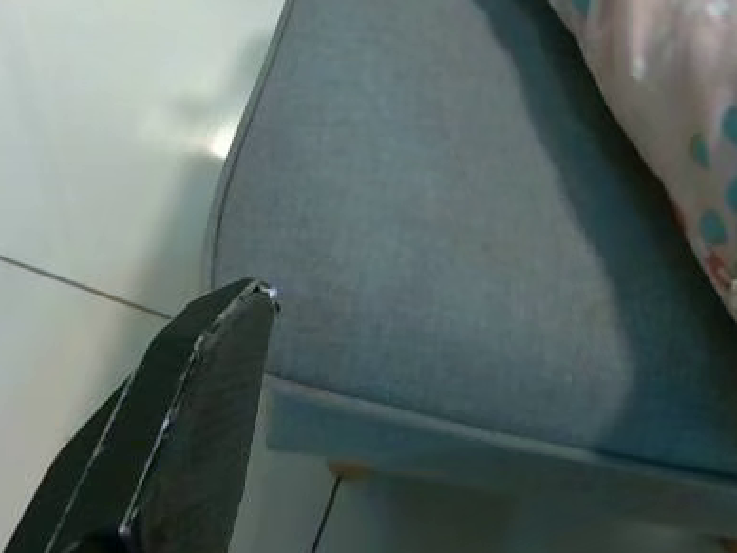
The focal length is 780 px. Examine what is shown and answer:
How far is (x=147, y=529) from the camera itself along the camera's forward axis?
0.246 feet

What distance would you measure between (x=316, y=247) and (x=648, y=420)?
6.75 inches

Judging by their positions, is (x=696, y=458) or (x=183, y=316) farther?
(x=696, y=458)

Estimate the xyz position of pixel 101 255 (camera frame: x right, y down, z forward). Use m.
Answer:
(-0.265, -0.023, 0.824)

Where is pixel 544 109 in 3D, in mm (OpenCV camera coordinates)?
(95, -91, 415)

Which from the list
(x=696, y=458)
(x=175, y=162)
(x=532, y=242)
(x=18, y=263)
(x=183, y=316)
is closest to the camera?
(x=183, y=316)

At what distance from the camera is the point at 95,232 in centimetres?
83.6

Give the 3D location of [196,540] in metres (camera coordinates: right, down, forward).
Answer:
(-0.017, 0.027, 0.086)

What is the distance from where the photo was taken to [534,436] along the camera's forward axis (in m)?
0.353

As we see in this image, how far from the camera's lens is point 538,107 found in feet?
1.365

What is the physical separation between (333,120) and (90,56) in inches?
25.52

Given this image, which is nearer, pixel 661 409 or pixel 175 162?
pixel 661 409

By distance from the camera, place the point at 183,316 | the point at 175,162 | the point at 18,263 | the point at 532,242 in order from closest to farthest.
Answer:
1. the point at 183,316
2. the point at 532,242
3. the point at 18,263
4. the point at 175,162

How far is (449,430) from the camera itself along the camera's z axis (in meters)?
0.360

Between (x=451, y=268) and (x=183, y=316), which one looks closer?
(x=183, y=316)

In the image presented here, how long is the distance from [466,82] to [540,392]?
0.586ft

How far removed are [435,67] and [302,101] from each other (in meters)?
0.077

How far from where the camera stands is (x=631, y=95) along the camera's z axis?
37.2cm

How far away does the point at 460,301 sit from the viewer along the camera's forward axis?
0.364 meters

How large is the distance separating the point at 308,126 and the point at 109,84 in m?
0.604

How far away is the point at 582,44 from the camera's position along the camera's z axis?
417mm

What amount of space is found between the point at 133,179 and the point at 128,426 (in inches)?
32.78

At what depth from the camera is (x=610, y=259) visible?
37.0cm
